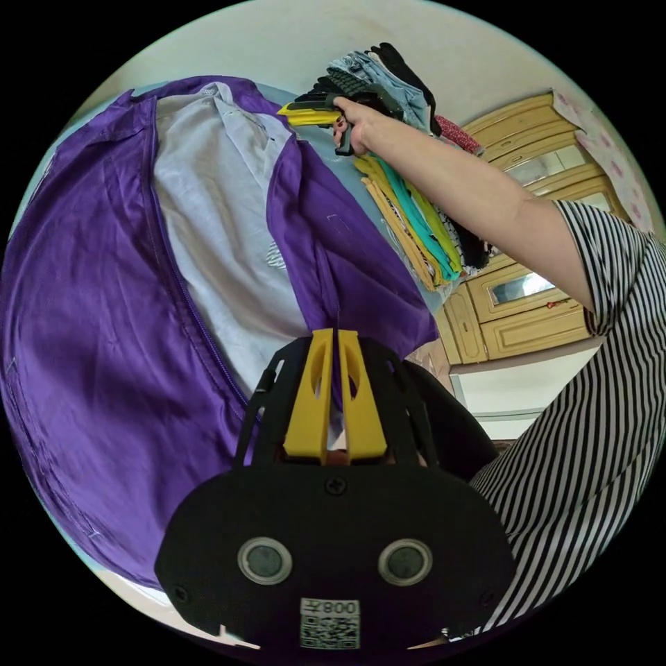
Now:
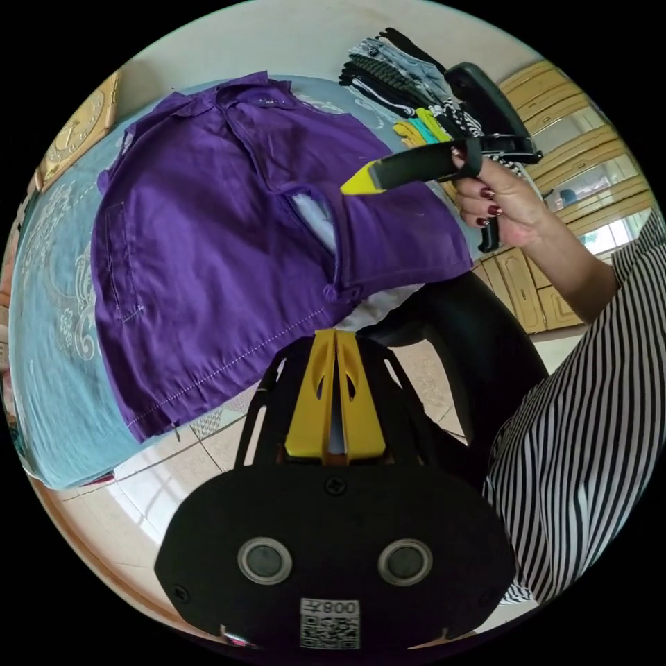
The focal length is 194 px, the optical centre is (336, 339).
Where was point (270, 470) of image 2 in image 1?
on the gripper
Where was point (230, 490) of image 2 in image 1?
on the gripper
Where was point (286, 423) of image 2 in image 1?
on the gripper
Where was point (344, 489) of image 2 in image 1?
on the gripper
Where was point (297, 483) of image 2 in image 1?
on the gripper
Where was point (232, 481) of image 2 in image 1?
on the gripper
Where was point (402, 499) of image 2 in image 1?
on the gripper
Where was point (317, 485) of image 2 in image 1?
on the gripper
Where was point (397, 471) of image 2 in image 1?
on the gripper
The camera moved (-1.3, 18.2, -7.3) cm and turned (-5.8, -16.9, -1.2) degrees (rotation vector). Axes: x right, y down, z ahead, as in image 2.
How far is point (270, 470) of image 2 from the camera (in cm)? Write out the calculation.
In image 1: it moves with the camera, so can't triangulate
Depth ≈ 5.0 cm
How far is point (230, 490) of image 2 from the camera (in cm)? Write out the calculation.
In image 1: it moves with the camera, so can't triangulate
Depth ≈ 4.2 cm
